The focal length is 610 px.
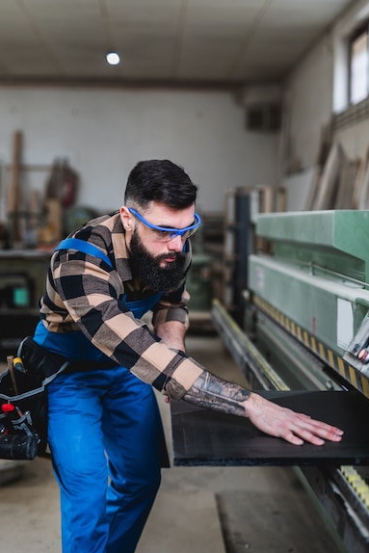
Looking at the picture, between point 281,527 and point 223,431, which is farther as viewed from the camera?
point 281,527

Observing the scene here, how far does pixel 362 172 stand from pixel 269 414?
460 centimetres

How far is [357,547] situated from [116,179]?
891 cm

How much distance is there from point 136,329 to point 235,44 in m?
6.70

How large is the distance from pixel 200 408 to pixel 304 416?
0.36 metres

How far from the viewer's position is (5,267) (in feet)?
18.9

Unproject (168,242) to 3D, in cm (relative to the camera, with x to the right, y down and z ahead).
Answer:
(-5, -10, 184)

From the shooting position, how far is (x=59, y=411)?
200 centimetres

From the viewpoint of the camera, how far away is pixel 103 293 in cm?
176

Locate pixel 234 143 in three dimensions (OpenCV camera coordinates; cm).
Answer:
(80, -213, 981)

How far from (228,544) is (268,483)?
69 cm

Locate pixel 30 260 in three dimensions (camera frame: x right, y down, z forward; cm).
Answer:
(-145, -15, 573)

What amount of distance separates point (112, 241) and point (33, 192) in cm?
796

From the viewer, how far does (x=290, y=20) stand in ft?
22.2

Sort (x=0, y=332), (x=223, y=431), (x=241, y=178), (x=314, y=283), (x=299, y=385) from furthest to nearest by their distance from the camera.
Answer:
(x=241, y=178) > (x=0, y=332) > (x=299, y=385) > (x=314, y=283) > (x=223, y=431)

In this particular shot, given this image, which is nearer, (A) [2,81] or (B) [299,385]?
(B) [299,385]

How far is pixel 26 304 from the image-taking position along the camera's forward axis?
568 cm

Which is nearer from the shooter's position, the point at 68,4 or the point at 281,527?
the point at 281,527

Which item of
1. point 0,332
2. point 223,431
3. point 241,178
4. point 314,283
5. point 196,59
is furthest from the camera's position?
point 241,178

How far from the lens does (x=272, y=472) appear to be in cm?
344

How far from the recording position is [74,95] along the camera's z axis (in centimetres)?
963

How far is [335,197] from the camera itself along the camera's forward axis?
605cm

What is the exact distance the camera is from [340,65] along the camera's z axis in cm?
671
